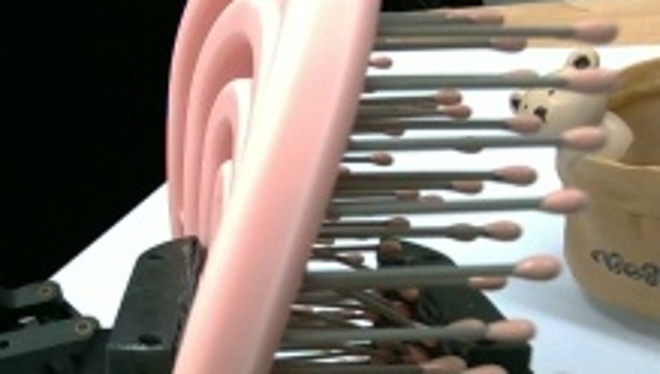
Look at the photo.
**4 in: is pixel [631, 101] farther than that from the camera? Answer in JSON.**
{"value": true}

**i need the depth for pixel [314, 101]
Use inches. Answer in JSON.**
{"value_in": 2.5}

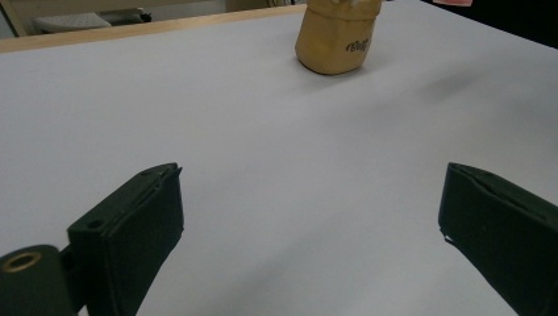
**6 in: is pixel [212, 145] farther than that from the camera? Answer in JSON.**
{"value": true}

**i need the depth for pixel [126, 175]
Use inches. Answer in JSON.**
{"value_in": 7.5}

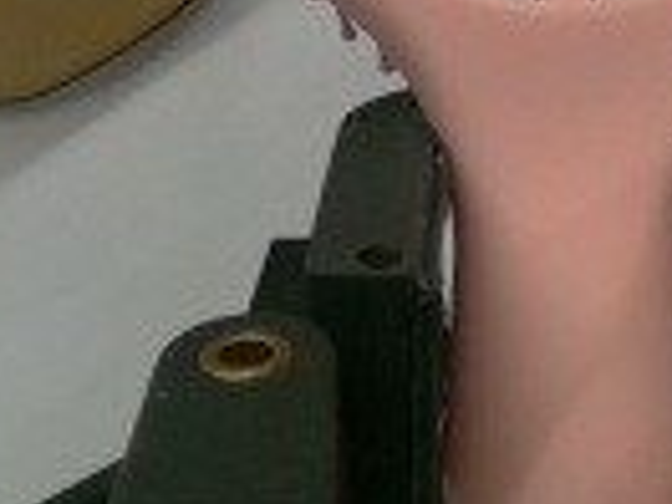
**7.3 in: is pixel [638, 430] farther than that from the camera? Answer in JSON.**
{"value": false}

**i need the depth for pixel [455, 12]
Use inches. Answer in JSON.**
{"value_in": 3.2}

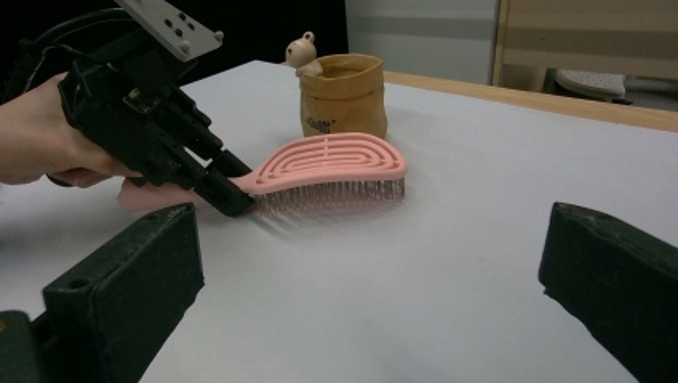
**6.5 in: is pixel [91, 219] farther than that from the camera? Answer in JSON.**
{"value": true}

**i need the depth for pixel [358, 299]
Use inches. Answer in JSON.**
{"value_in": 7.6}

